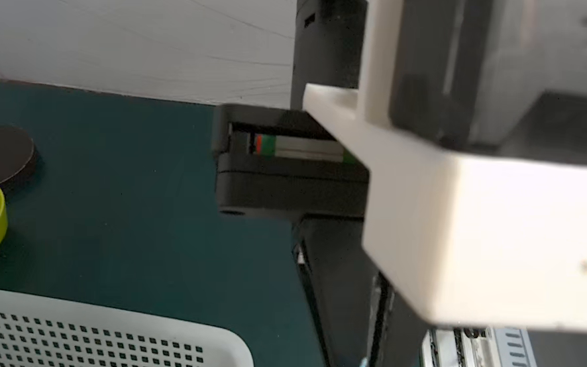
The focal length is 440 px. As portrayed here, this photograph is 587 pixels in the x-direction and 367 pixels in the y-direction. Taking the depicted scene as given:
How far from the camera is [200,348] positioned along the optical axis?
40.1cm

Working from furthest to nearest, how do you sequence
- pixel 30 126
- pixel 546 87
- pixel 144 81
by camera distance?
pixel 144 81 > pixel 30 126 > pixel 546 87

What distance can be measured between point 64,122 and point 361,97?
0.737m

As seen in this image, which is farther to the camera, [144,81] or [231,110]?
[144,81]

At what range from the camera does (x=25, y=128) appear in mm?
709

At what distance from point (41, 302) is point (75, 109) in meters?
0.414

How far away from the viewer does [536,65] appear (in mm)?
51

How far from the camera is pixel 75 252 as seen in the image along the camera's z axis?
565 mm

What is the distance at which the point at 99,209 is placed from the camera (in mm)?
610

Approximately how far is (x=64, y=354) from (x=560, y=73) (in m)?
0.480

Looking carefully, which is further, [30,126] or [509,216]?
[30,126]

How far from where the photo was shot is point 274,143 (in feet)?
0.414

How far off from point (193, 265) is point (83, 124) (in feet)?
1.030

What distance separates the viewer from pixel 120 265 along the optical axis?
55.3 cm

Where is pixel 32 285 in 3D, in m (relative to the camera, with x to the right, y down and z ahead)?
(-0.298, 0.110, 0.532)

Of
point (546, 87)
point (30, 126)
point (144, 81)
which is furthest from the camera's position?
point (144, 81)

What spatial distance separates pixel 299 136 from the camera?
0.127 m

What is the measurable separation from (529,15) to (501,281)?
30 mm

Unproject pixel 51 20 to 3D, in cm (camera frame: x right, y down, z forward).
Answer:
(-39.0, -24.7, 76.5)

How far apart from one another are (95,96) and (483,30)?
0.801m

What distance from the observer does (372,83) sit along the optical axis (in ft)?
0.275

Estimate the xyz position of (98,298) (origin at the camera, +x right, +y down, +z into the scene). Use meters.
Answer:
(-0.221, 0.124, 0.523)
